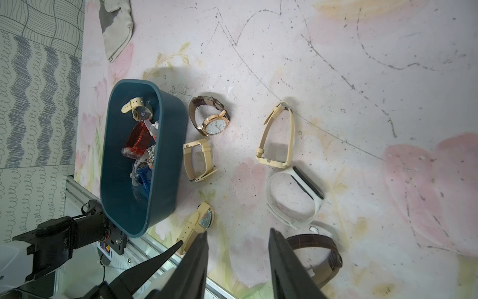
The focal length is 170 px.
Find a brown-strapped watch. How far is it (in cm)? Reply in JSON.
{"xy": [214, 123], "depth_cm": 25.4}
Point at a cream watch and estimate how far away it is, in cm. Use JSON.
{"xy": [201, 142], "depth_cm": 26.4}
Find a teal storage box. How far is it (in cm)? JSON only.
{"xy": [135, 211], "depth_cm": 34.4}
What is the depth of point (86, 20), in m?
0.531
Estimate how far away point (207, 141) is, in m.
0.277
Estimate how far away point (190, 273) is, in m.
0.066
